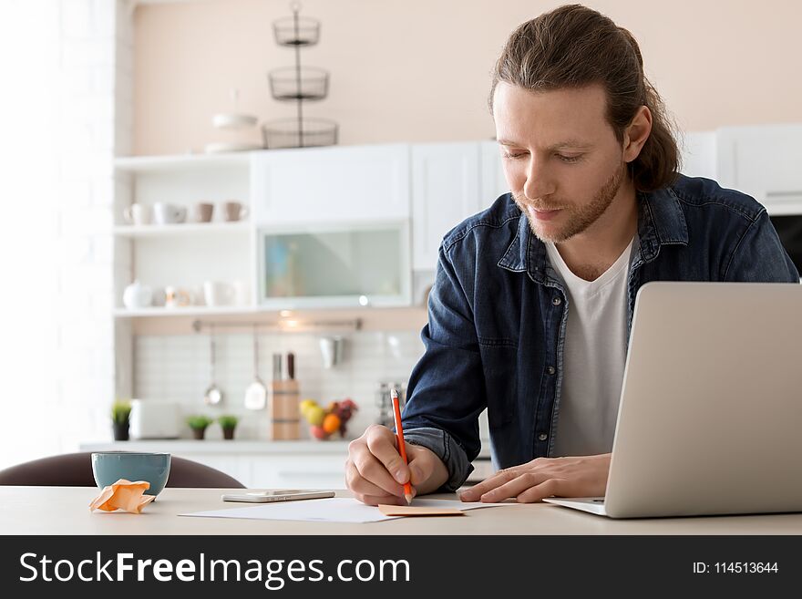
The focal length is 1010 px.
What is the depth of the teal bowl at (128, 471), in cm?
131.6
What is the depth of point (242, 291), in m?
4.574
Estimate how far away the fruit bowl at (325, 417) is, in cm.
429.7
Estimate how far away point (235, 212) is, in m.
4.473
